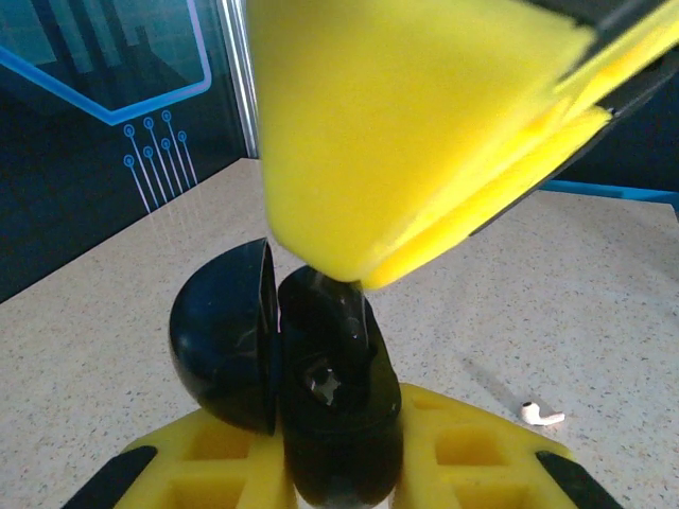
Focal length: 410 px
Would pixel (162, 275) be farther from the viewpoint than the charging case near (340, 407)? (Y/N)
Y.

Could you estimate how far pixel (566, 360) is from the camera, in centimetres? No need to be exact.
34 cm.

In this image, is pixel (179, 445) over 3.7 cm away from the camera? (Y/N)
Y.

What's the spatial distance between the charging case near (340, 407) and pixel (241, 349), in centimetres? No need to be exact.
2 cm.

Where along the depth axis is pixel (140, 481), counting from the camera, in centimetres? No need to be exact.
5 cm.

Say the depth of pixel (241, 349). (Unit: centimetres) No need to be exact.
6 cm.

